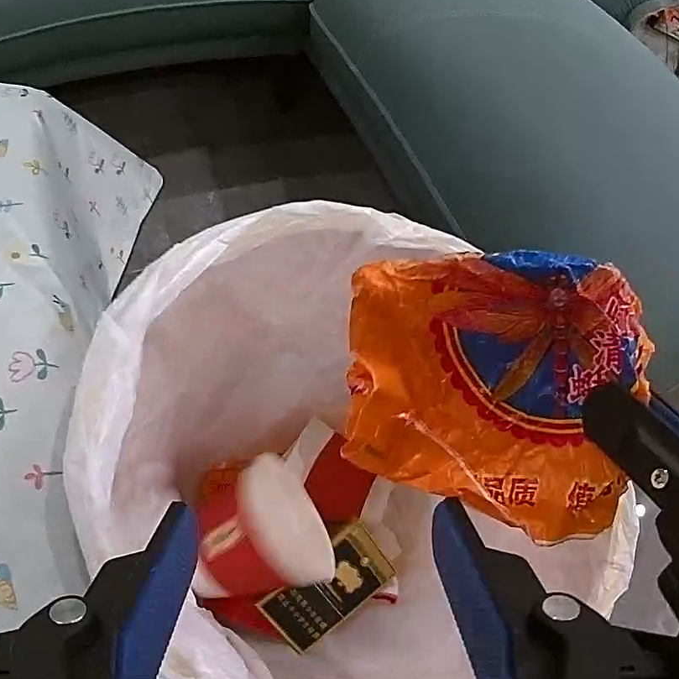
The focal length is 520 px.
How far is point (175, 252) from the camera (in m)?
0.208
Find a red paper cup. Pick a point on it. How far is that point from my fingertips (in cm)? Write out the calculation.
Where the fingertips would meet: pixel (311, 508), depth ~ 13.1 cm
Red paper cup: pixel (261, 530), depth ~ 30.0 cm
Ahead = object depth - fingertip depth = 30.0 - 13.1 = 16.9 cm
Right of the fingertips ~ -3.0 cm
Down from the fingertips ~ 6.0 cm
Distance = sqrt(ahead**2 + right**2 + down**2) = sqrt(16.9**2 + (-3.0)**2 + 6.0**2) = 18.2 cm
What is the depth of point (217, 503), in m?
0.331
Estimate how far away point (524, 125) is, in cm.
45.3
